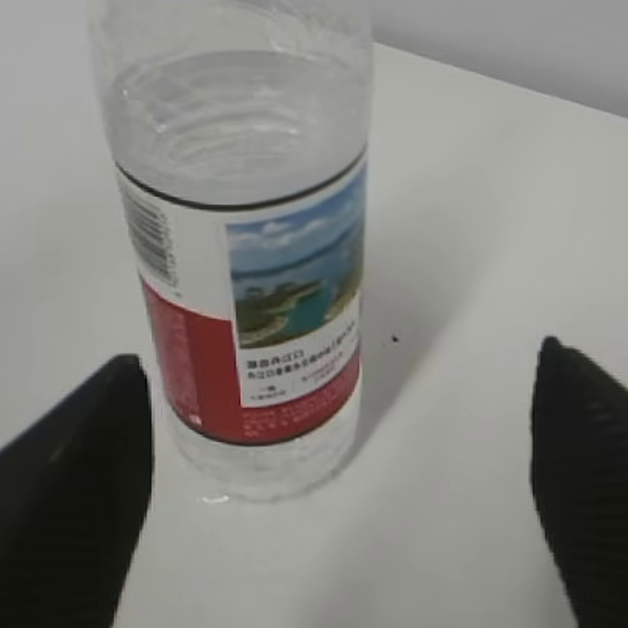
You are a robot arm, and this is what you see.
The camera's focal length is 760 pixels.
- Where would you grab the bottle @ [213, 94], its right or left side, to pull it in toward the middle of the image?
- Right.
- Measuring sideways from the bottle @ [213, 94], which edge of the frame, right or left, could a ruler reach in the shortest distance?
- Left.
